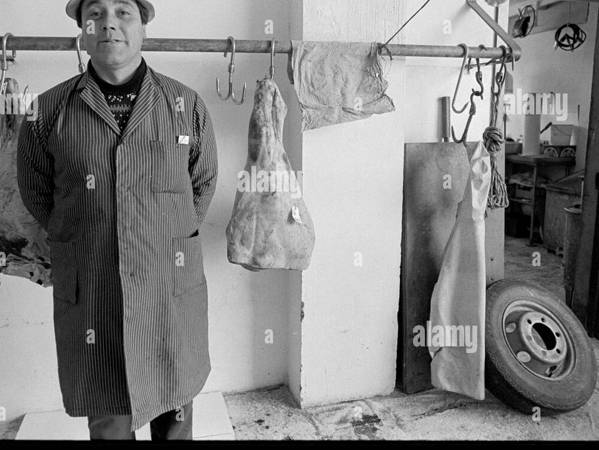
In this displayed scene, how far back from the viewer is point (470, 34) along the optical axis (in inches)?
88.4

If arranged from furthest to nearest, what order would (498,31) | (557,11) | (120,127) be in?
(557,11) > (498,31) > (120,127)

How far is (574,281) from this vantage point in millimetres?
2886

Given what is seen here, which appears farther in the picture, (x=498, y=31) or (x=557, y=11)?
(x=557, y=11)

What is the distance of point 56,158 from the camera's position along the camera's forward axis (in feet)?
4.71

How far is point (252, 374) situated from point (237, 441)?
2.28 ft

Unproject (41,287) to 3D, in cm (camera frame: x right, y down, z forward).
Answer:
(-96, 23, 198)

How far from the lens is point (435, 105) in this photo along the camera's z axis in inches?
90.1

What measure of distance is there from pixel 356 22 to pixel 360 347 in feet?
4.02

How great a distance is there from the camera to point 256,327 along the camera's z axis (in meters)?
2.22

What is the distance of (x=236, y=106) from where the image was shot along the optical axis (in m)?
2.04

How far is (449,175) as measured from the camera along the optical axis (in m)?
2.20

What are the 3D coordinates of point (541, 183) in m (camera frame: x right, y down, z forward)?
(2.03, -0.35, 4.70)

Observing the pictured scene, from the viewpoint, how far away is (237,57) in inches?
79.5

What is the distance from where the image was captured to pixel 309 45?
1.79 meters

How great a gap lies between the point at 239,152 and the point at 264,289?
0.56 meters

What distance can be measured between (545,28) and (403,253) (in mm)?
4457

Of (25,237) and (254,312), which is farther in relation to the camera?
(254,312)

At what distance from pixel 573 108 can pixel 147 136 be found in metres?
5.44

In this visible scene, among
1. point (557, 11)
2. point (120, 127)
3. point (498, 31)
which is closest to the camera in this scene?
point (120, 127)

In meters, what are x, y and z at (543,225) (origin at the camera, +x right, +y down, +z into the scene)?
(1.97, 0.00, 4.53)

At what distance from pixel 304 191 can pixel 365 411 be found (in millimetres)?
870

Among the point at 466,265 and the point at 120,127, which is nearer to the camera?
the point at 120,127
